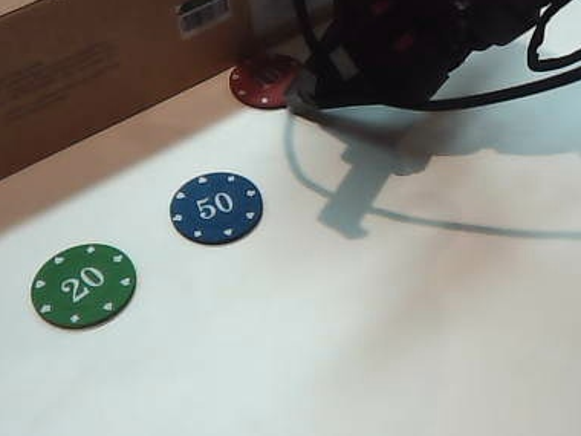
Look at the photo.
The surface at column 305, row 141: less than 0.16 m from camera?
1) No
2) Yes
1)
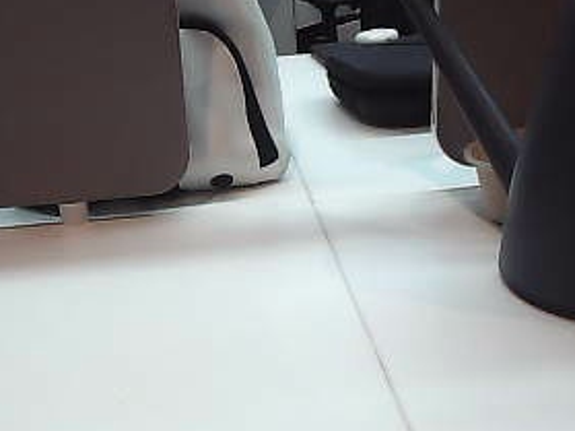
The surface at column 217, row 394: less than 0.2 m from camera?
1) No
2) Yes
1)
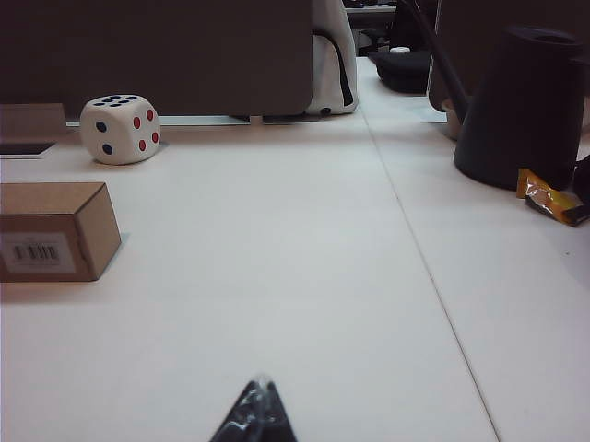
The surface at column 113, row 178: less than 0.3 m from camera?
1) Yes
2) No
2)
